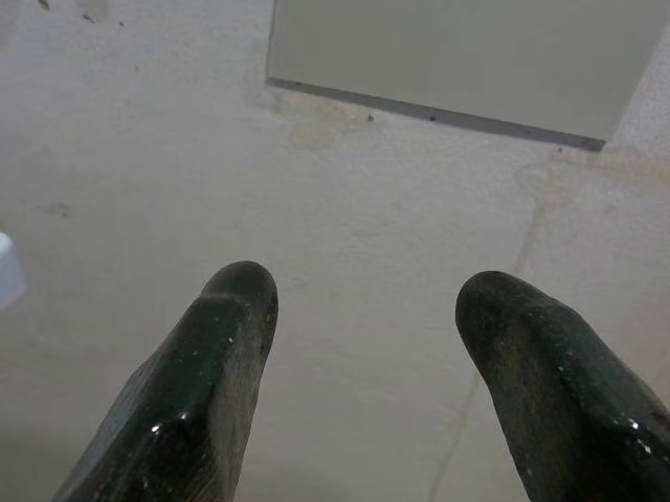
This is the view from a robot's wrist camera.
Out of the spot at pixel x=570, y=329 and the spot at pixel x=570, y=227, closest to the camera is the spot at pixel x=570, y=329.
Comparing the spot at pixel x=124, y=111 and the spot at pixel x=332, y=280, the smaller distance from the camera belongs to the spot at pixel x=124, y=111.
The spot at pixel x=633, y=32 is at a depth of 13.5 inches.
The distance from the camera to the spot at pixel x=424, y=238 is 17.2 inches.
